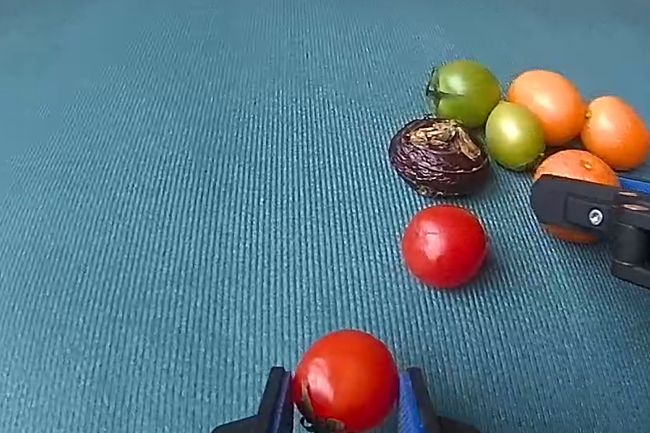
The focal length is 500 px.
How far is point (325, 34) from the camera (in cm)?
28.6
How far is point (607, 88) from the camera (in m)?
0.288
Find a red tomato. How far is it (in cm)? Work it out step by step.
Pixel: (345, 383)
Edges: (323, 336), (367, 432)
Apparent span = sqrt((367 - 323)^2 + (432 - 336)^2) = 106 px
Actual span: about 2.6 cm
Depth = focal length * actual span / apparent span = 500 * 2.6 / 106 = 12.3 cm
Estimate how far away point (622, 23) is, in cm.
37.5
